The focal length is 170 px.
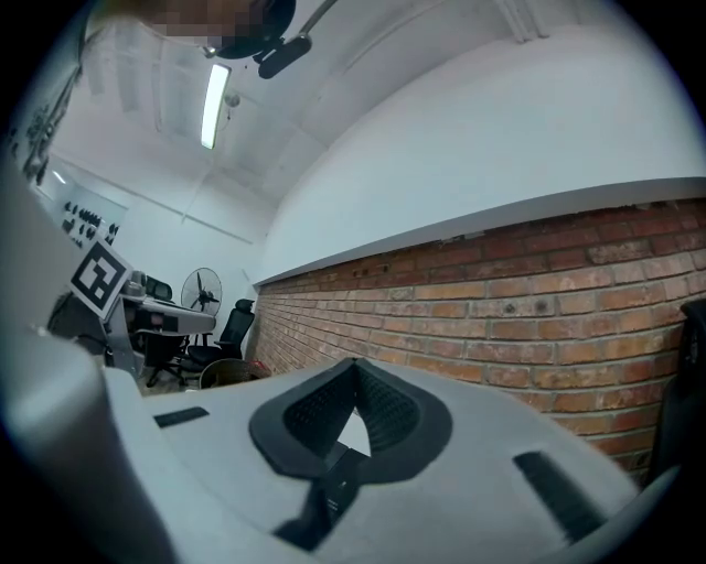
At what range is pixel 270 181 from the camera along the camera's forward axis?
2.511 meters

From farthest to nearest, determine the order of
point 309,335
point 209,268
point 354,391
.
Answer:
1. point 209,268
2. point 309,335
3. point 354,391

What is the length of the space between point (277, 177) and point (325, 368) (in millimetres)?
3172

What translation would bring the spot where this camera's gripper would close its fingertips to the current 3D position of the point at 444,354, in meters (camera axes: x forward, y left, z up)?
(0.323, -0.274, -0.174)

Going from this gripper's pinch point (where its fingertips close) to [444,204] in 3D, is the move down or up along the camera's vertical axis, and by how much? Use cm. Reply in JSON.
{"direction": "up", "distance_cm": 26.8}

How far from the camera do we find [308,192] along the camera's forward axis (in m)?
1.621

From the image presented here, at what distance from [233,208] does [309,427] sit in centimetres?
353.8

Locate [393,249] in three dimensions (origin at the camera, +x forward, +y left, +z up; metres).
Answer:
(0.652, -0.160, 0.113)

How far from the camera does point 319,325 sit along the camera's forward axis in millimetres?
955

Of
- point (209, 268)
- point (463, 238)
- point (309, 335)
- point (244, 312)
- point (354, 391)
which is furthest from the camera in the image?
point (209, 268)

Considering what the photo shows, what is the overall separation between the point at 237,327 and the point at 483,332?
7.656 feet

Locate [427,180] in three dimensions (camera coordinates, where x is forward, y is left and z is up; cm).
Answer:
(49.8, -25.5, 33.8)

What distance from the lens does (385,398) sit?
76mm

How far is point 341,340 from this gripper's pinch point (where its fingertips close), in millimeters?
718

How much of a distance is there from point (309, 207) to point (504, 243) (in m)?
1.399

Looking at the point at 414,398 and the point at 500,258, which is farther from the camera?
the point at 500,258

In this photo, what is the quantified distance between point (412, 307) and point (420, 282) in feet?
0.315

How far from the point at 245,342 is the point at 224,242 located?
1.698 metres

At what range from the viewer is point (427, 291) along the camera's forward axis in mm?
539

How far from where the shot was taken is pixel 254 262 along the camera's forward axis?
269.4cm

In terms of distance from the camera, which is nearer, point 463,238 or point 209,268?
point 463,238

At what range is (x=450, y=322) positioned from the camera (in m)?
0.449

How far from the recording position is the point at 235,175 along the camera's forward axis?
2.396 m

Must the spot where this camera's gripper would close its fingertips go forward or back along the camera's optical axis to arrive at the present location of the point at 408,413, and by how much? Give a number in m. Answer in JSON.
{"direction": "back", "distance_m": 0.045}

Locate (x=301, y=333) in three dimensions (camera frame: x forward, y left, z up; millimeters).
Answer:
(1084, 358, -385)

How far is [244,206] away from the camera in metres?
2.651

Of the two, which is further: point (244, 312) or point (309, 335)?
point (244, 312)
